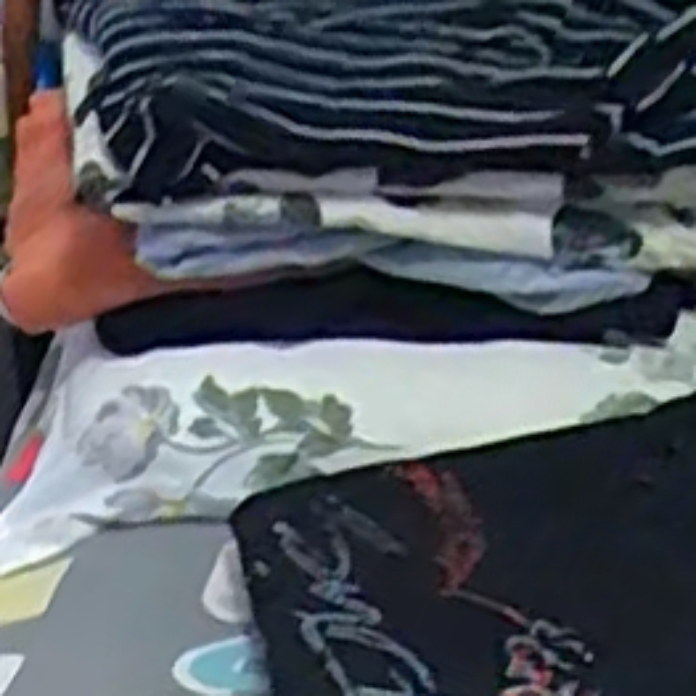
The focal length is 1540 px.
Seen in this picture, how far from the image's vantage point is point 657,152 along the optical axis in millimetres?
891

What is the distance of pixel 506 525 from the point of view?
79.3 cm

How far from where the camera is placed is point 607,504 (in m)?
0.804

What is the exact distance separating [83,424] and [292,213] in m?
0.181

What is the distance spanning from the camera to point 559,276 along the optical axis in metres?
0.908

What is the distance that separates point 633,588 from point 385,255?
0.840ft

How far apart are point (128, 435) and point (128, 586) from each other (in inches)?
3.91

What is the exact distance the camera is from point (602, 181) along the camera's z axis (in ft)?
2.932

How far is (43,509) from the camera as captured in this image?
0.907m

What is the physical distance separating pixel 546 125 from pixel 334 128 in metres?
0.114

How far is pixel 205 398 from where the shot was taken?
2.974 feet

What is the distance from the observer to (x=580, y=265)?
90.7 centimetres

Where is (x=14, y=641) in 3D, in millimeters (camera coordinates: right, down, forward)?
(-181, 159, 817)

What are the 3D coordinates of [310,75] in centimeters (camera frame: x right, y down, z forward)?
(-2.2, -15.2, 89.4)

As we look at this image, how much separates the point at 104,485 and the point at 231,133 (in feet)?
0.713

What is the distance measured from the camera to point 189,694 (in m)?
0.760

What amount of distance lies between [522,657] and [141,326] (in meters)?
0.354

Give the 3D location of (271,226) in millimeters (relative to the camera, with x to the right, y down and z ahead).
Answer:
(-44, -67, 877)
